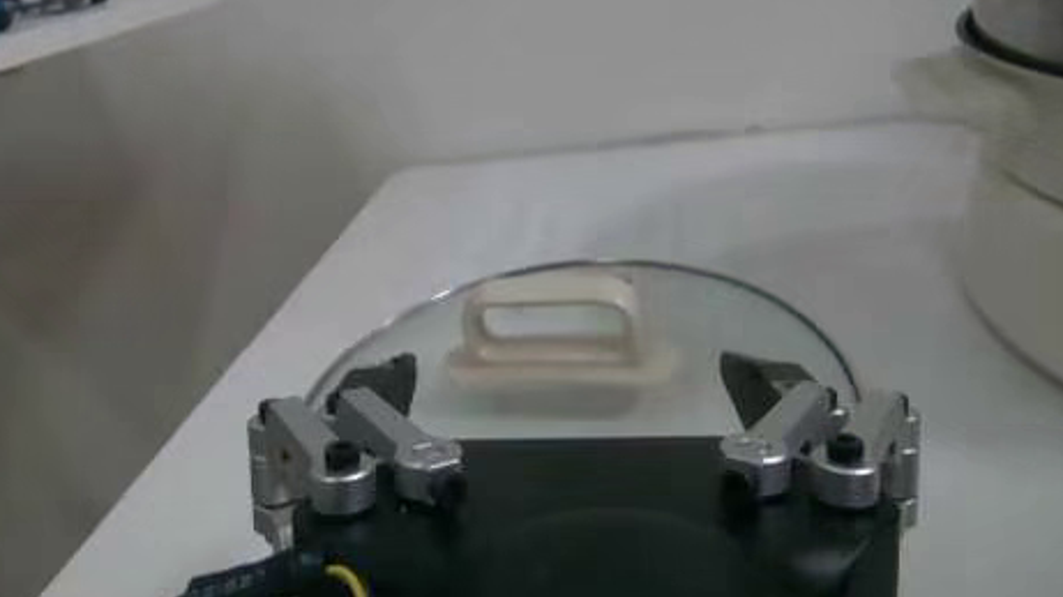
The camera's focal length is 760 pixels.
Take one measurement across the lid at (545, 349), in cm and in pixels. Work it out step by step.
Physical size ≈ 27.7 cm
Edges: (351, 349), (835, 349)
Size in the image = 835 − 351 = 484 px
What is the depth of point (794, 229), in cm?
52.2
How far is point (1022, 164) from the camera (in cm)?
32.6
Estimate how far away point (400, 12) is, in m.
0.713
